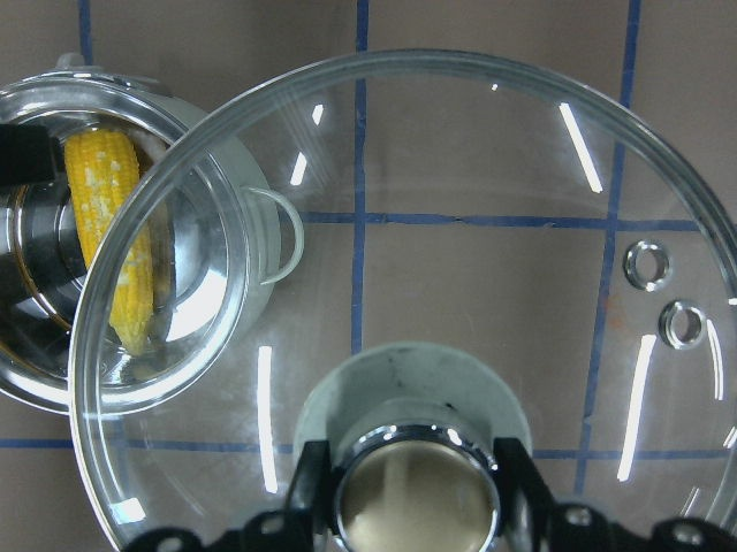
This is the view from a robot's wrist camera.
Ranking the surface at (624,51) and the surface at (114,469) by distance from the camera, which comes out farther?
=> the surface at (624,51)
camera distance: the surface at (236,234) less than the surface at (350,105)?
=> yes
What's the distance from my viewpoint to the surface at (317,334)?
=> 52.1cm
